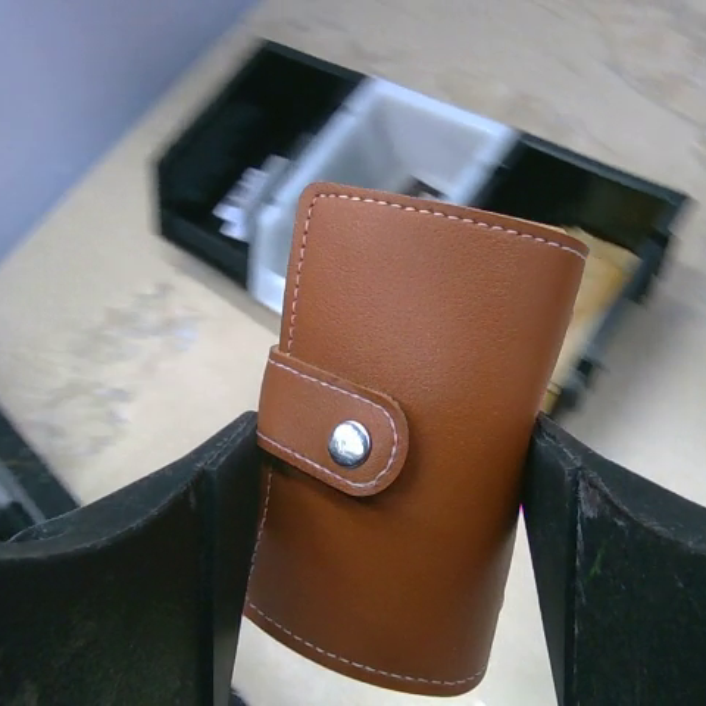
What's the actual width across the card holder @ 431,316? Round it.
6 cm.
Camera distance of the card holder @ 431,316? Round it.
11 cm.
